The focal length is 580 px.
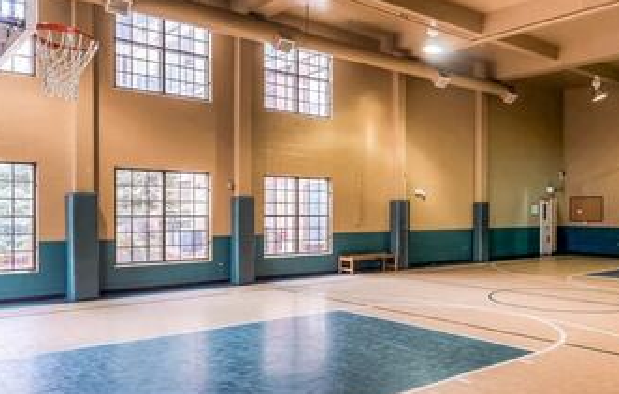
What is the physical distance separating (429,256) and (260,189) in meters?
5.72

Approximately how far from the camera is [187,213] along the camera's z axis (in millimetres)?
12393

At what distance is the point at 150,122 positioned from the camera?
1170 cm

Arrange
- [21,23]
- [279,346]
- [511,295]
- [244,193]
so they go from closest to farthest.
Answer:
[21,23] → [279,346] → [511,295] → [244,193]

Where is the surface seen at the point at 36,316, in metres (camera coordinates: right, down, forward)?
(-4.03, 1.81, 9.36)

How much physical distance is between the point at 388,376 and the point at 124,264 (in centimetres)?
731

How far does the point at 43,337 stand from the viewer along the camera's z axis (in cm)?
790

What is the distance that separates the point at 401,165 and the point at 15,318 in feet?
30.8

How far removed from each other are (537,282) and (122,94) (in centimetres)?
929

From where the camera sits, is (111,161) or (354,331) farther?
(111,161)

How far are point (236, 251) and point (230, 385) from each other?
7.08 metres

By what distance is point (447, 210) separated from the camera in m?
16.5

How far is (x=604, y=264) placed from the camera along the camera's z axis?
52.7 feet

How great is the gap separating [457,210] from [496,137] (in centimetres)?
288

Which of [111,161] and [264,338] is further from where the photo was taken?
[111,161]

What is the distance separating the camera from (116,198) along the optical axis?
1148cm

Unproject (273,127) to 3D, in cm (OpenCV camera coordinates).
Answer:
(-73, -156, 1330)

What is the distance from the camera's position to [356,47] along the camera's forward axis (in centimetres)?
1247

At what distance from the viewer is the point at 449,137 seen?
16471 mm

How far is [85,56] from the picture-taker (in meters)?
9.22

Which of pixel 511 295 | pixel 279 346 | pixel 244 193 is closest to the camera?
pixel 279 346

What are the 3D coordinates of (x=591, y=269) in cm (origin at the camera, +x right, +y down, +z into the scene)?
(759, 196, 1461)

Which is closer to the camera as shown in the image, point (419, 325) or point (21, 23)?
point (21, 23)
